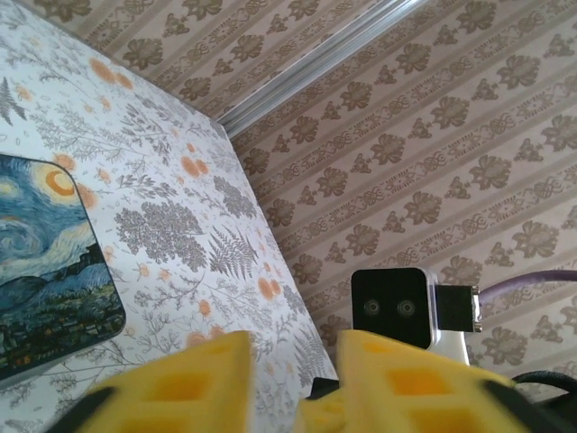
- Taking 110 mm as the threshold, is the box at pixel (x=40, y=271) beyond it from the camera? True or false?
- true
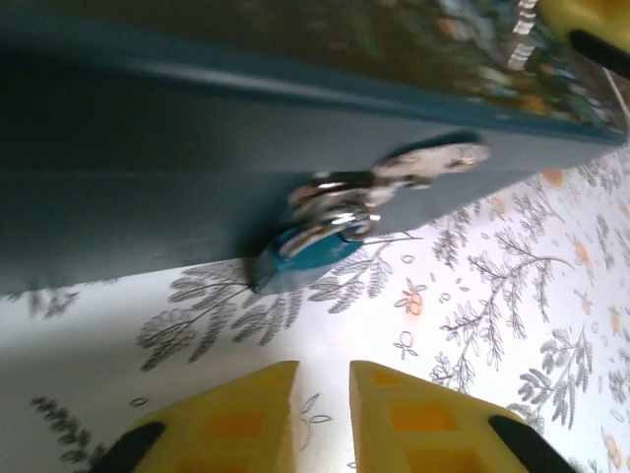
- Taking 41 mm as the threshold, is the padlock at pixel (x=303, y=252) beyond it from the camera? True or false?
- true
